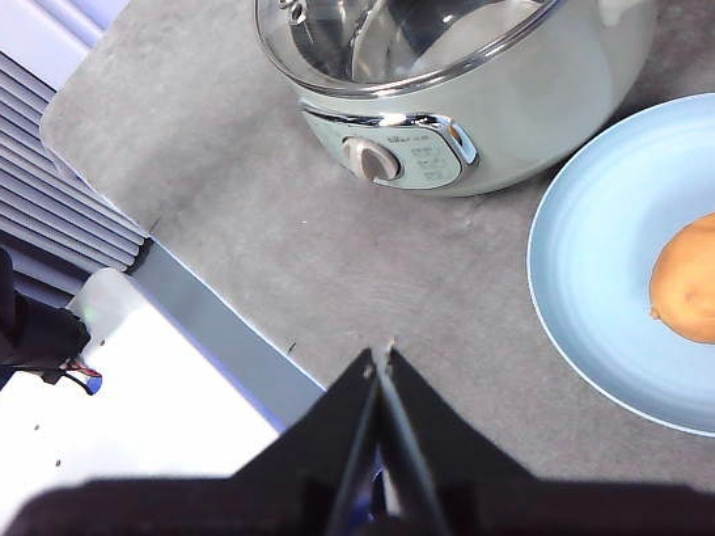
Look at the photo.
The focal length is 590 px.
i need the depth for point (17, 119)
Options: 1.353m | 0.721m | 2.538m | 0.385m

1.353m

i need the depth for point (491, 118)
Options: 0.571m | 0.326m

0.326m

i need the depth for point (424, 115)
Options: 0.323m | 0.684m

0.323m

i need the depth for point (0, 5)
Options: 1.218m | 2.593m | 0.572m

1.218m

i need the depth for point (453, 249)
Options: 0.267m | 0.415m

0.415m

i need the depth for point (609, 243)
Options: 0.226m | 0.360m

0.360m

